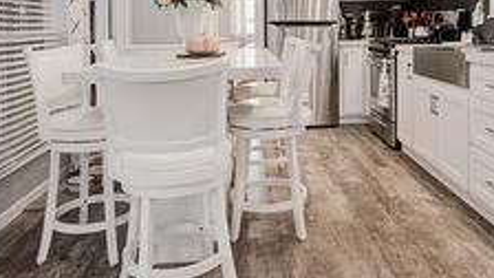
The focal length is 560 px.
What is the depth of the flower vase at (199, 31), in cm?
335.5
